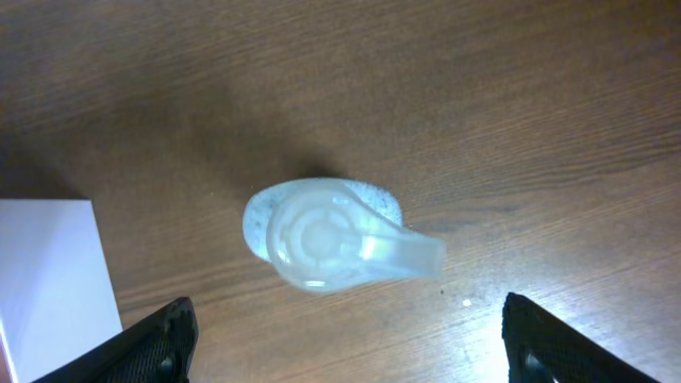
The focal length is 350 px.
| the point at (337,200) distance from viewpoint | 4 inches. |
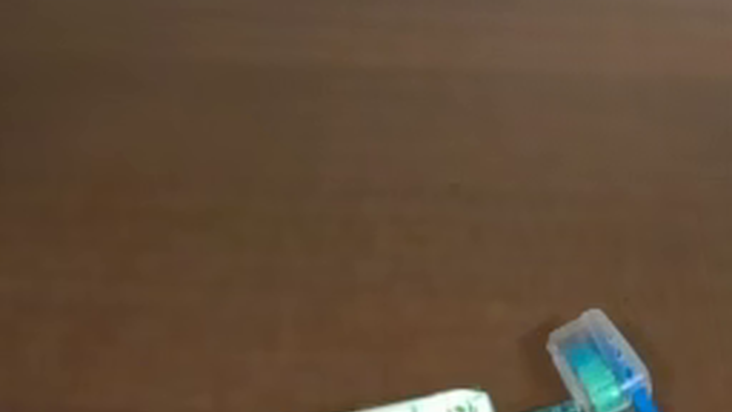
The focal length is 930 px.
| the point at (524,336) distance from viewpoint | 13 inches. |
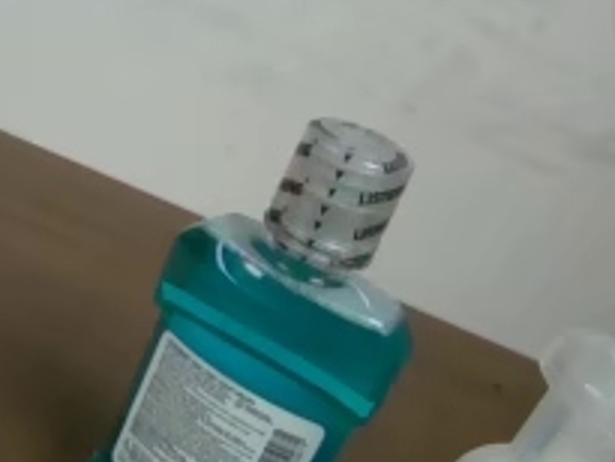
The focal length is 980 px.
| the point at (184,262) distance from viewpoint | 12 inches. |
